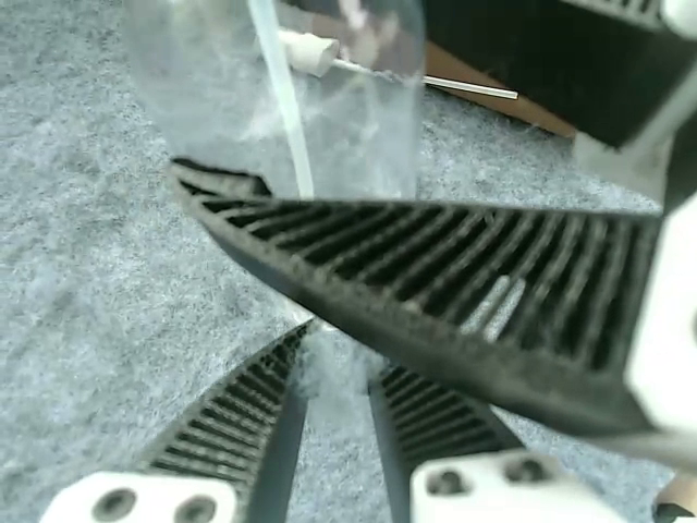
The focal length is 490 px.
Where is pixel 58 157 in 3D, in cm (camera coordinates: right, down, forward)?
(-12.1, -4.3, 20.7)

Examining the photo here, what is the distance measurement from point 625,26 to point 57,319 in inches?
7.29

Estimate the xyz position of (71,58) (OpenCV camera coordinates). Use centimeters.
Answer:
(-13.1, -9.6, 23.4)

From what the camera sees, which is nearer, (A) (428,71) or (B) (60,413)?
(B) (60,413)

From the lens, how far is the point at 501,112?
25.8cm

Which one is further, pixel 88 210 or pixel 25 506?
pixel 88 210

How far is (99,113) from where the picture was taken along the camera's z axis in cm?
22.2

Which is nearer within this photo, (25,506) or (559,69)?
(559,69)

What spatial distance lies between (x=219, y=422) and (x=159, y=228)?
0.415ft

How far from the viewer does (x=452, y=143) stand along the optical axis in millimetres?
249

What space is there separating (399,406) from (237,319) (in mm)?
101

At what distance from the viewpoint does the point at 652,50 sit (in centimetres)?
6.5

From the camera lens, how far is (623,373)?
4.2 cm

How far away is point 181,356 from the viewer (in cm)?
17.6

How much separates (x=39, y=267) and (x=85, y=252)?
0.63 inches

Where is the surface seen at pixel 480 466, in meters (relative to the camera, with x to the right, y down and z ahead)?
(0.021, 0.033, 0.078)

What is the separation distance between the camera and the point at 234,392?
0.333 feet

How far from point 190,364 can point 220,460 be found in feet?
0.32

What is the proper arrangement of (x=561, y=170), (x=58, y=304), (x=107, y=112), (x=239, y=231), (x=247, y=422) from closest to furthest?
(x=239, y=231) < (x=247, y=422) < (x=58, y=304) < (x=107, y=112) < (x=561, y=170)

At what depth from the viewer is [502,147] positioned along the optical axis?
0.833 feet

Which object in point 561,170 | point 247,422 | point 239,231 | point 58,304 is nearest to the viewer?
point 239,231

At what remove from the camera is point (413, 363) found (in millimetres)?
53

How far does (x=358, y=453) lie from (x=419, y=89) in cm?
18.3
